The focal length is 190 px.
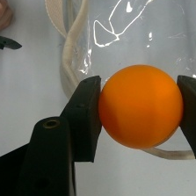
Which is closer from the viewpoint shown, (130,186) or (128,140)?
(128,140)

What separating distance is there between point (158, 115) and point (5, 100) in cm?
32.8

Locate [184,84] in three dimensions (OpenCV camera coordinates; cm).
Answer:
(4.4, -0.7, 9.3)

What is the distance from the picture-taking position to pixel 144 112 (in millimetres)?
86

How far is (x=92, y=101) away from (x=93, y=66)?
0.257 metres

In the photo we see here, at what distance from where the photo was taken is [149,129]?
0.086 meters

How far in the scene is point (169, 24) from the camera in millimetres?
322

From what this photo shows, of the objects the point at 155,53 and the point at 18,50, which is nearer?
the point at 155,53

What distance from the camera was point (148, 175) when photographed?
303mm

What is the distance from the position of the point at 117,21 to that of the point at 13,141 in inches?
10.75

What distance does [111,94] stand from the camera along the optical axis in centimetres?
9.3

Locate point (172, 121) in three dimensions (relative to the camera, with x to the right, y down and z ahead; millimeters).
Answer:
(35, 11, 87)

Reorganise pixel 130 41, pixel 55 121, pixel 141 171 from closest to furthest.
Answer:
1. pixel 55 121
2. pixel 141 171
3. pixel 130 41

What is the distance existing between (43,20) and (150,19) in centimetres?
19.4

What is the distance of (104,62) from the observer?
334 mm

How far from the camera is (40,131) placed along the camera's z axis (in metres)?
0.072

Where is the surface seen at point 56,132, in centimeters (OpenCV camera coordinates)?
(-1.4, 1.2, 7.1)

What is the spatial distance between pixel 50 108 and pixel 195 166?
0.853 feet

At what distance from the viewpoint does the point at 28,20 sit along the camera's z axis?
36.6 cm

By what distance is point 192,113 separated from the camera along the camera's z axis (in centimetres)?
8.2

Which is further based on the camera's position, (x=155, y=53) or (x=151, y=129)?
(x=155, y=53)

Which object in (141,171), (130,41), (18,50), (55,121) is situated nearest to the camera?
(55,121)

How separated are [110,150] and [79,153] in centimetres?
24.4
